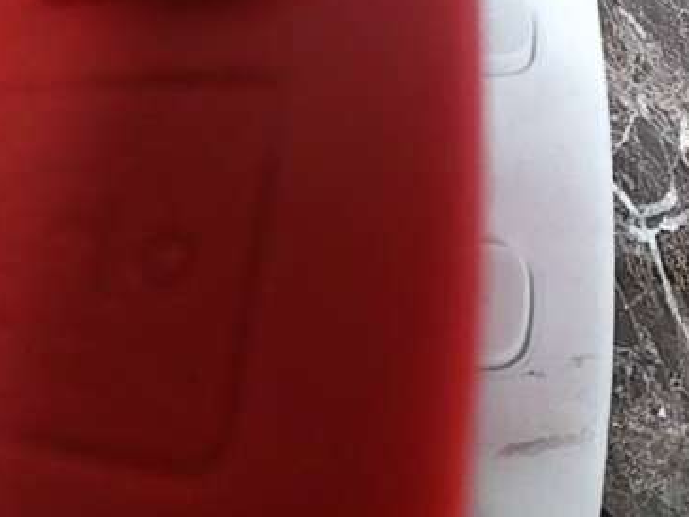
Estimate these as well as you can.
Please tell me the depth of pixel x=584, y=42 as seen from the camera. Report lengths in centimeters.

8.7 centimeters.

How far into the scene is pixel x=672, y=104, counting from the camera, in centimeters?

Maybe 21.5 centimeters.

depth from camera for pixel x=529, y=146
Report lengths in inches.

Approximately 3.2 inches.

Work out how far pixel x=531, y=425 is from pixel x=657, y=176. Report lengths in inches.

~6.5 inches

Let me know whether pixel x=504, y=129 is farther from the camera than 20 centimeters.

no

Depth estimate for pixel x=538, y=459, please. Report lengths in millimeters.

About 70 millimeters from the camera.

